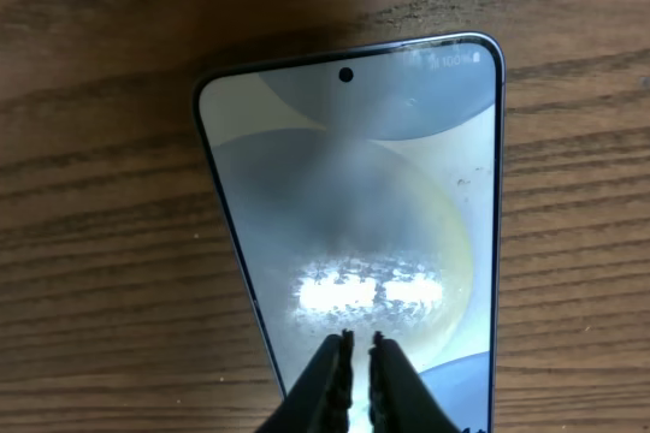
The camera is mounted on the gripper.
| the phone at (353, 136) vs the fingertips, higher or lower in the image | higher |
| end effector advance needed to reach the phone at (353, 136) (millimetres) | 26 |
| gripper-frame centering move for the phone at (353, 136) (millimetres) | left: 2; up: 47 |
